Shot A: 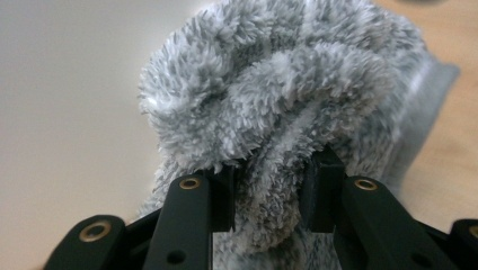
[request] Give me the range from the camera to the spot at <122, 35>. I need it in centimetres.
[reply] 26.7
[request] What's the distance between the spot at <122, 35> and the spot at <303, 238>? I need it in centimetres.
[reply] 27.4
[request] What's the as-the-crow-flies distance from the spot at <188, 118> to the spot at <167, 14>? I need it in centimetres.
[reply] 24.7
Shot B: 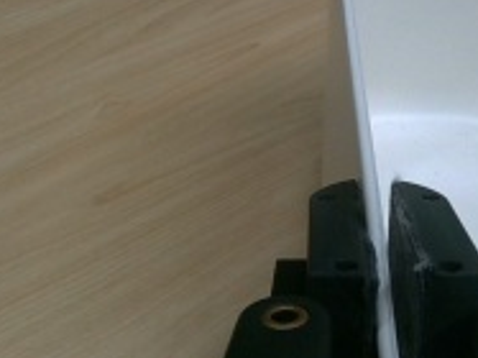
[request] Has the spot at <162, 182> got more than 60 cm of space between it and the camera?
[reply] Nope.
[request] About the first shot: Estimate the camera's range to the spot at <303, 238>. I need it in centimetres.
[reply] 9.5
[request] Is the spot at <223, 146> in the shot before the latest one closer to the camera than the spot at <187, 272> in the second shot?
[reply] Yep.
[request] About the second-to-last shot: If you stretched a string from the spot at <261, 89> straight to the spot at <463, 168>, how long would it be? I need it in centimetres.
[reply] 13.1
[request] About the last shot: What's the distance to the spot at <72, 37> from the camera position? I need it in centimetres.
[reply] 38.2
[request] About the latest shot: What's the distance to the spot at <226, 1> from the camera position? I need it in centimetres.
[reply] 40.4
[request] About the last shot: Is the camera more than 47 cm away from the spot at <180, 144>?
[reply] Nope.
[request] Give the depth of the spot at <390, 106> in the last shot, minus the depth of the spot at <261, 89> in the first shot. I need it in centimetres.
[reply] 23.2
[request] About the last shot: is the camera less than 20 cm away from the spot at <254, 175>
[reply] Nope.
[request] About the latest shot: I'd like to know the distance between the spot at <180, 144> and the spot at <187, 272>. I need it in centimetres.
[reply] 8.2
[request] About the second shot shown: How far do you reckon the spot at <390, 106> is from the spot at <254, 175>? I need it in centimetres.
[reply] 8.8
